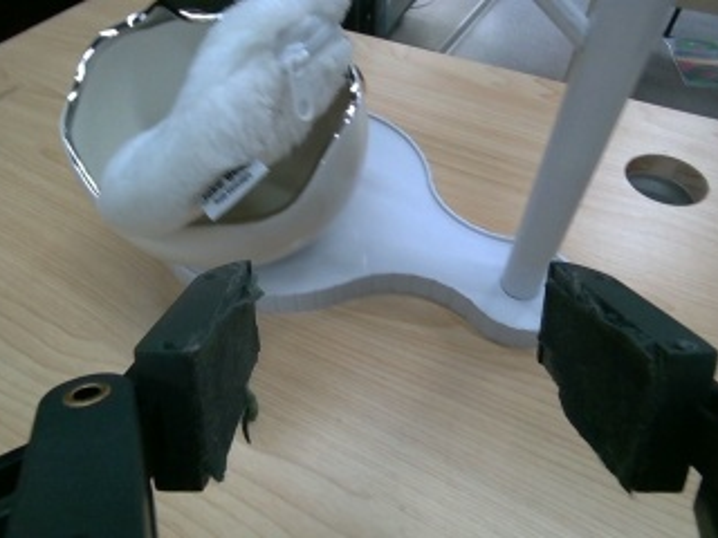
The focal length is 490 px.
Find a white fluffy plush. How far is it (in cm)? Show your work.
Location: (234, 124)
Opposite edges: (186, 79), (284, 154)
Apparent size = √((284 - 186)² + (154 - 79)²) = 123 px
Actual size ≈ 3.8 cm
Distance = focal length × actual size / apparent size = 490 × 3.8 / 123 = 15.1 cm
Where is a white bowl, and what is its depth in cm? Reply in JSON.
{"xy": [137, 57], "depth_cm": 23.9}
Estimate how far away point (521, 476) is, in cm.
19.9
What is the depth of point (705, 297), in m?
0.25
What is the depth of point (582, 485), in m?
0.20
